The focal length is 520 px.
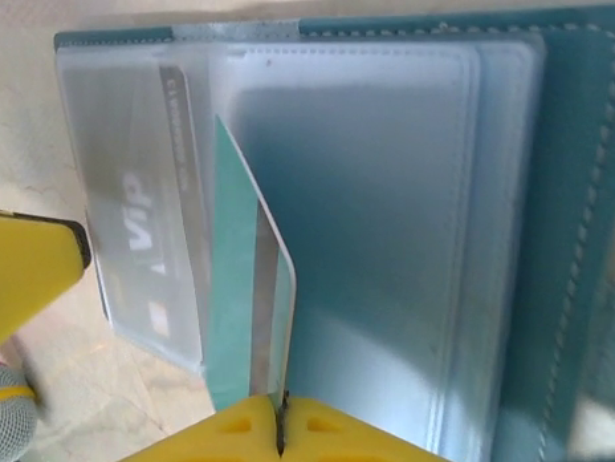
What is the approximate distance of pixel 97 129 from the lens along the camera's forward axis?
14.9 centimetres

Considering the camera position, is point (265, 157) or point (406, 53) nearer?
point (406, 53)

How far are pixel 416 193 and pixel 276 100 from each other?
1.37 inches

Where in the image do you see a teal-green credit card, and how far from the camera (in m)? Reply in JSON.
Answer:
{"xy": [236, 295], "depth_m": 0.123}

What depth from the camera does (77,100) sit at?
15.2 cm

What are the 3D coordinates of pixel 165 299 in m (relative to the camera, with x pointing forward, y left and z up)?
(0.153, 0.043, -0.020)

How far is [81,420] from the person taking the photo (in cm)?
25.4

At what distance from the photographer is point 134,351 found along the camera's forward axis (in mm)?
196

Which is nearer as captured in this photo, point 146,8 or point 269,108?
point 269,108

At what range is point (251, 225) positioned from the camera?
0.375 feet

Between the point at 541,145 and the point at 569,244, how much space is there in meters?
0.016

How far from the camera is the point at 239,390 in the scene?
0.131m

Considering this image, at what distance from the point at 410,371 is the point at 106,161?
10.4cm

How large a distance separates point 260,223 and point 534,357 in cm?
5.8

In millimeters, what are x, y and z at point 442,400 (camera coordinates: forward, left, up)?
(103, -26, -33)

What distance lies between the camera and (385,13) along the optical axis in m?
0.096

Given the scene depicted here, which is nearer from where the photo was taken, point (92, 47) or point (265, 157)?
point (265, 157)

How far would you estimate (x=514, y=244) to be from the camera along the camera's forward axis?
0.285ft
